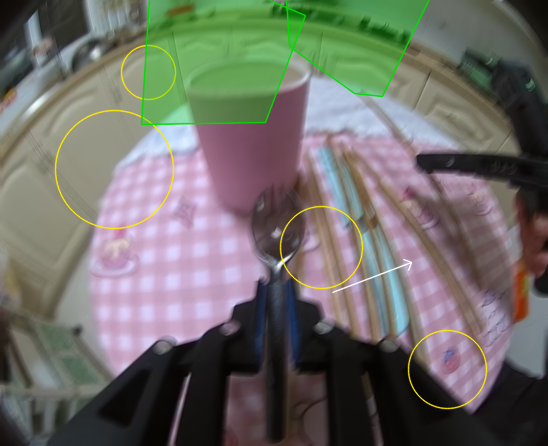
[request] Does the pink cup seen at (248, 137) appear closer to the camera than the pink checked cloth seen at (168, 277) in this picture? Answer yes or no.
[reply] Yes.
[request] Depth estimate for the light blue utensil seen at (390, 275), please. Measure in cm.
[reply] 14.9
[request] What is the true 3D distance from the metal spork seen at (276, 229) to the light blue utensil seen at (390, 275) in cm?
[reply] 9.9
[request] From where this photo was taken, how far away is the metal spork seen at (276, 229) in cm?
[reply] 13.4
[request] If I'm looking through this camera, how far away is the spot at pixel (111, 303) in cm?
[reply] 13.5
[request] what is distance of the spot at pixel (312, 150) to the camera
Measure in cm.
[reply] 22.9
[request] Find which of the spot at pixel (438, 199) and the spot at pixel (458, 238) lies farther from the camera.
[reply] spot at pixel (438, 199)
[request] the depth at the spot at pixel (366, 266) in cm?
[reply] 15.8
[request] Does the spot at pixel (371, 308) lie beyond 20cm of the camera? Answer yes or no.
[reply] No.
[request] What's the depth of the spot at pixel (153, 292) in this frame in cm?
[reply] 14.4
